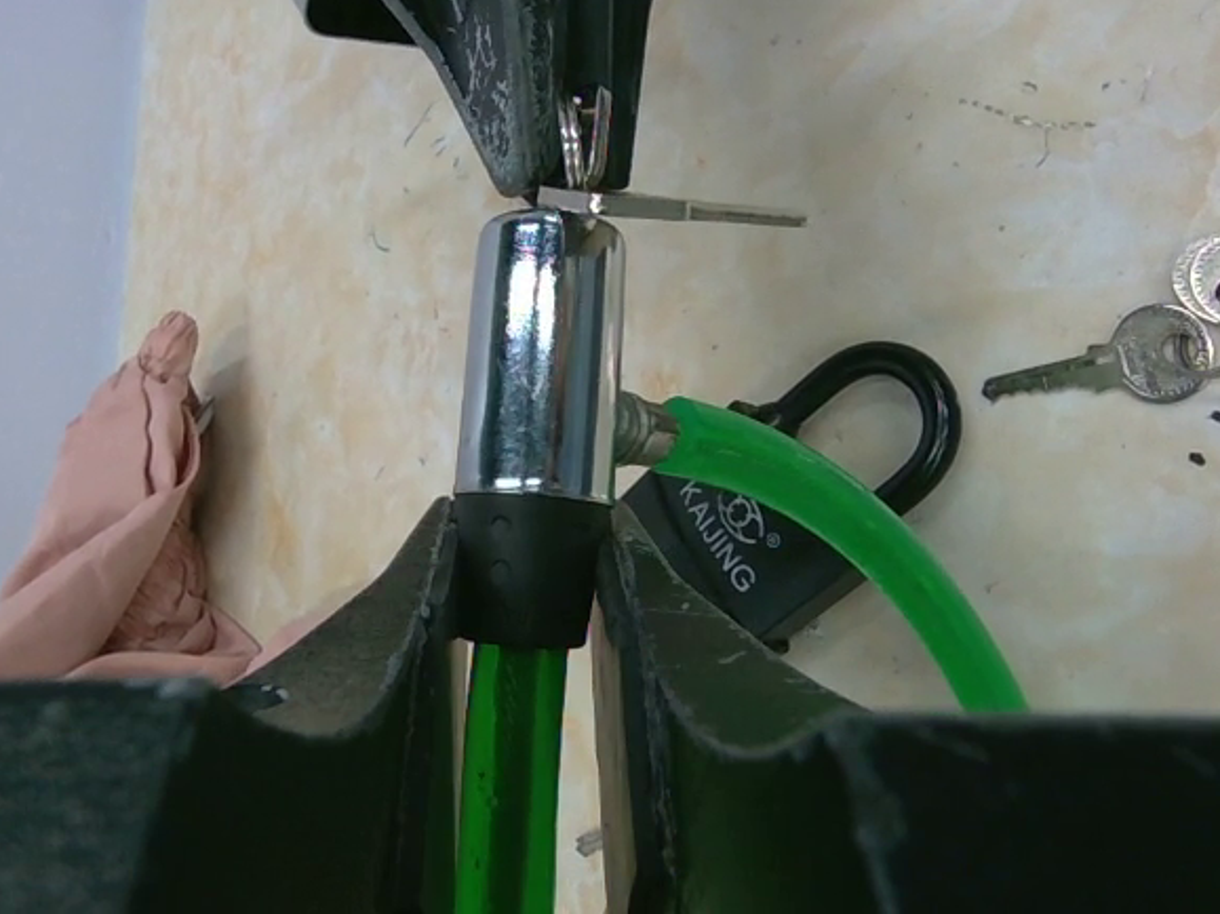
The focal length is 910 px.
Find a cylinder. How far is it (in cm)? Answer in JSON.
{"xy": [548, 287], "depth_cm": 12.5}
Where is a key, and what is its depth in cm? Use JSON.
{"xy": [1162, 344], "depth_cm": 18.1}
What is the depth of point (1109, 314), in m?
0.190
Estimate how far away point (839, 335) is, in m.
0.236
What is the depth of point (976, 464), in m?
0.206
